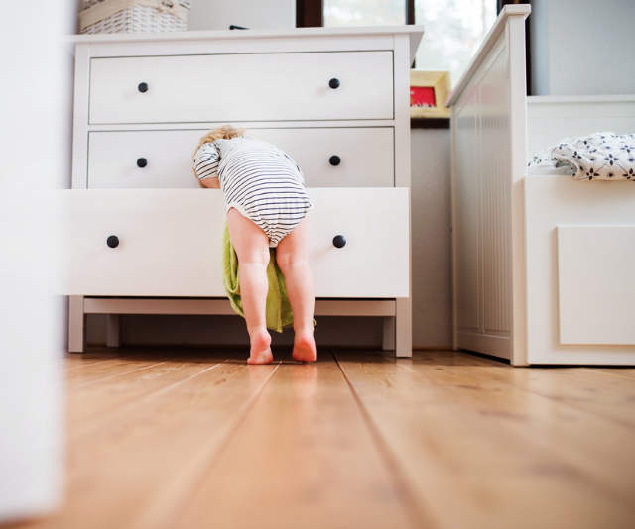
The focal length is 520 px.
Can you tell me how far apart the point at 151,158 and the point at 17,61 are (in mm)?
1325

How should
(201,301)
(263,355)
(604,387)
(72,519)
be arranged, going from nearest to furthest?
(72,519) → (604,387) → (263,355) → (201,301)

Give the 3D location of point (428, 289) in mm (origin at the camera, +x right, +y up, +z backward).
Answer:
(394, -90, -1842)

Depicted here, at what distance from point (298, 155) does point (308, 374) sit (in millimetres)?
779

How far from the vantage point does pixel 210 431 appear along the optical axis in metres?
0.46

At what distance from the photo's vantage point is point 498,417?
536mm

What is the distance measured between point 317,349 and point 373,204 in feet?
2.17

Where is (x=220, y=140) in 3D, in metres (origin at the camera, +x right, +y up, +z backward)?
(-0.25, 0.32, -1.33)

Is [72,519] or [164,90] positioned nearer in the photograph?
[72,519]

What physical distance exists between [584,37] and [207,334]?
1708 millimetres

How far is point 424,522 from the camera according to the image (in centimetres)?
26

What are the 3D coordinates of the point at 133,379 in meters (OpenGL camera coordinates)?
(-0.29, -0.18, -0.81)

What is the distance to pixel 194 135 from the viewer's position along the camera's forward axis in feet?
4.91

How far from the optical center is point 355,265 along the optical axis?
3.91ft

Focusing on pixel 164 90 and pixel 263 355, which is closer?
pixel 263 355

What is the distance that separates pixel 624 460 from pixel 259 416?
0.32 metres

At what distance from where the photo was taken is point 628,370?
1.07 metres

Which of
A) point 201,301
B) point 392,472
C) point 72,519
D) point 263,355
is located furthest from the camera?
point 201,301

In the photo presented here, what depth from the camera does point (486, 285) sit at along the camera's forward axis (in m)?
1.43

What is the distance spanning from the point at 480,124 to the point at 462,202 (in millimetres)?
291

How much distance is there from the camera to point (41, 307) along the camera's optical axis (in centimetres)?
24

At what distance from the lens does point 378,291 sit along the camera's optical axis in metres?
1.19

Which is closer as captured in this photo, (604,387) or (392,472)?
(392,472)
